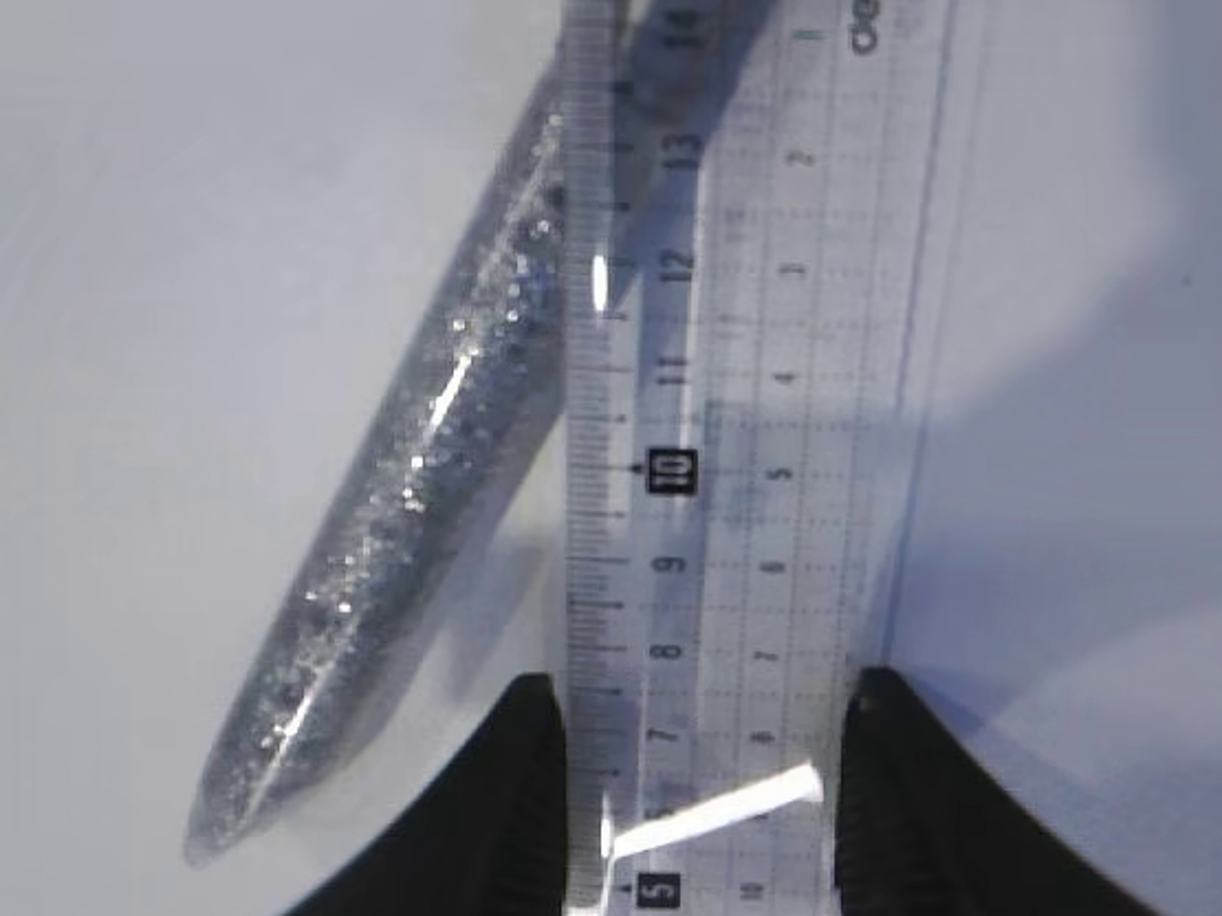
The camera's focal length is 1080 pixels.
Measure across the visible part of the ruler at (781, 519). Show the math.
Real size: about 3.5 cm
Endpoints: (569, 519), (901, 519)
Size in pixels = 901 - 569 = 332 px
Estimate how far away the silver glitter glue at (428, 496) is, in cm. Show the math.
Real size: about 1.4 cm
Endpoints: (355, 460), (474, 519)
Size in pixels = sqrt((474 - 355)^2 + (519 - 460)^2) = 133 px
Distance from the camera = focal length * real size / size in pixels = 1080 * 1.4 / 133 = 11.4 cm
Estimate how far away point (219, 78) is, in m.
0.115
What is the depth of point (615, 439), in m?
0.109
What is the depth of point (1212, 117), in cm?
10.1
